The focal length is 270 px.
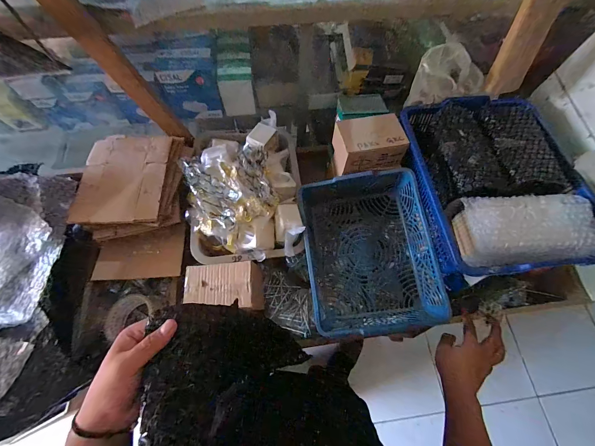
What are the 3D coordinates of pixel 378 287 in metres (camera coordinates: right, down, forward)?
(0.166, 0.132, 0.547)

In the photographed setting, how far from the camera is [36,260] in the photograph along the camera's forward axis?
1.538 ft

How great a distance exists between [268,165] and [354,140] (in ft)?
0.665

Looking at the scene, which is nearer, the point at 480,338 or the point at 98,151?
the point at 480,338

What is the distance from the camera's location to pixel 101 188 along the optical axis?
506mm

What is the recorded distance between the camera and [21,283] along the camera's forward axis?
0.465 metres

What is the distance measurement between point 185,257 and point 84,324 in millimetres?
232

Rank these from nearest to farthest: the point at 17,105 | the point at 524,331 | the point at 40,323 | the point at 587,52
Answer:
1. the point at 40,323
2. the point at 587,52
3. the point at 17,105
4. the point at 524,331

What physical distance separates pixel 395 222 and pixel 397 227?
1.1 cm

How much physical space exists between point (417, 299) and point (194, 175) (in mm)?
502

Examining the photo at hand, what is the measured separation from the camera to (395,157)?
1.644 ft

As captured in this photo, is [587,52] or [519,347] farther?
[519,347]

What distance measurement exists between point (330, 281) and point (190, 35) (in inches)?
21.22

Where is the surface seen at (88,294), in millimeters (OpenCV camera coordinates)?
(-418, 144, 534)

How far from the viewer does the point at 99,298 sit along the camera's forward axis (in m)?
0.552

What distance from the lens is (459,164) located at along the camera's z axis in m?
0.451

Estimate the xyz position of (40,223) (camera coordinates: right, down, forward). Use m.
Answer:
(-0.447, 0.001, 0.464)

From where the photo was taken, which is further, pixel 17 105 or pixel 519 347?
pixel 519 347

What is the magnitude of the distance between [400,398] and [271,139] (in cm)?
94.6

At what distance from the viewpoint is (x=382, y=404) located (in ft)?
3.119

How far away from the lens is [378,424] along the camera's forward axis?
0.939m

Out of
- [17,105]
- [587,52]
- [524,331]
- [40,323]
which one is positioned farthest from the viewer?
[524,331]

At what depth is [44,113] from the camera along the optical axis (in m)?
0.549
